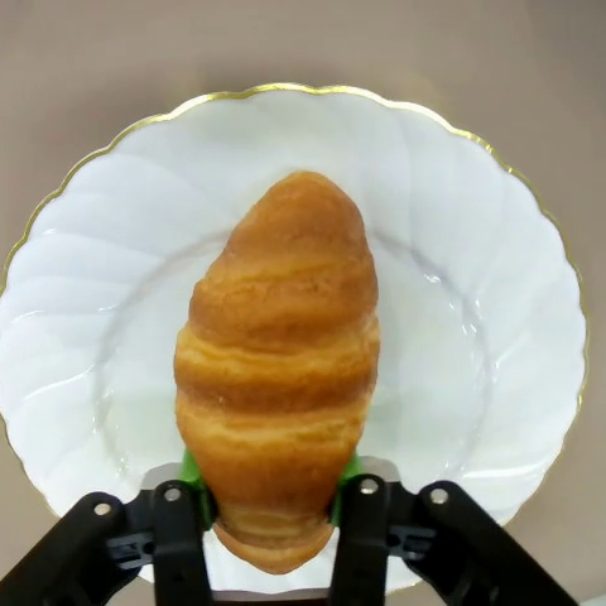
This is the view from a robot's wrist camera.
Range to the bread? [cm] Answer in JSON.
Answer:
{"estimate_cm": 10.7}
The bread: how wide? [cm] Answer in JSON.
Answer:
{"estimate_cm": 5.3}
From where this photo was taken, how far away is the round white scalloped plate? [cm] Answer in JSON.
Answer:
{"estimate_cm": 13.6}
